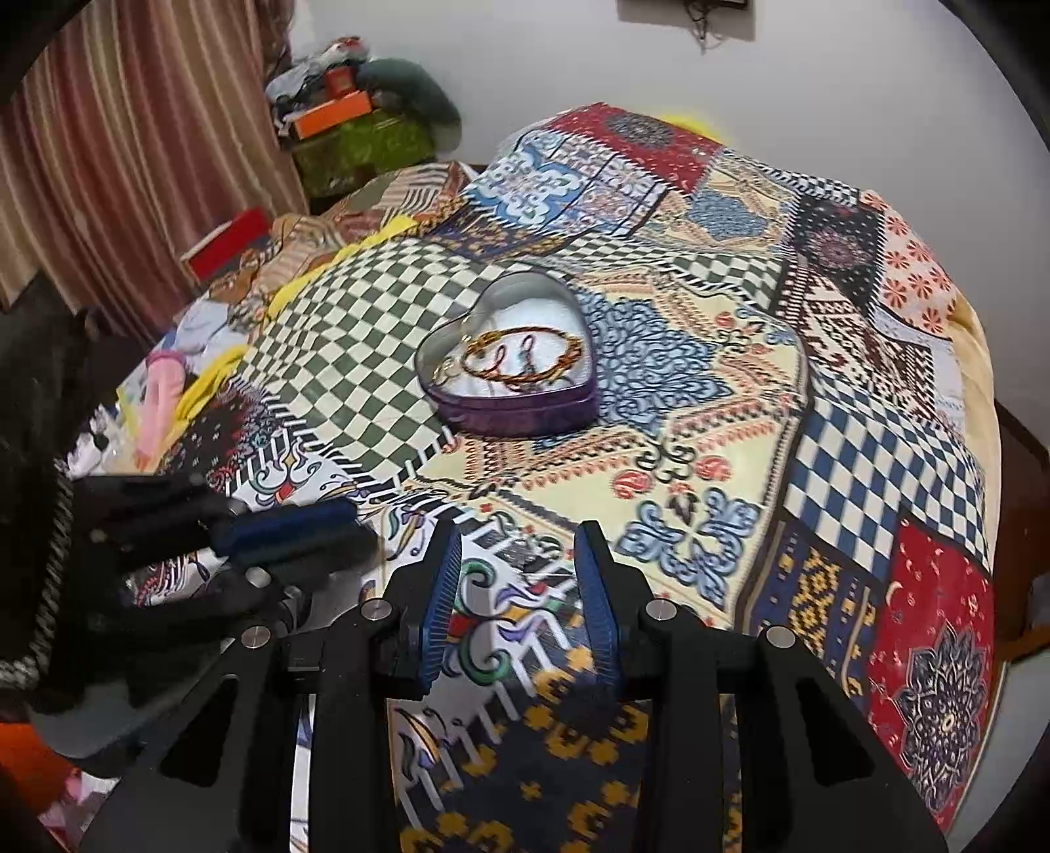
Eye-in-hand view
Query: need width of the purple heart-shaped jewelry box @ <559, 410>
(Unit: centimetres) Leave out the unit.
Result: 9.5
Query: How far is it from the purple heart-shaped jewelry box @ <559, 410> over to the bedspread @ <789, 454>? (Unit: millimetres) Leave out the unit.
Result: 116
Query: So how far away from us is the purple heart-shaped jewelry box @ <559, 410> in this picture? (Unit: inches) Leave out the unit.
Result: 7.6
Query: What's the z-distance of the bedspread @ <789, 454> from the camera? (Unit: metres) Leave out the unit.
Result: 0.160
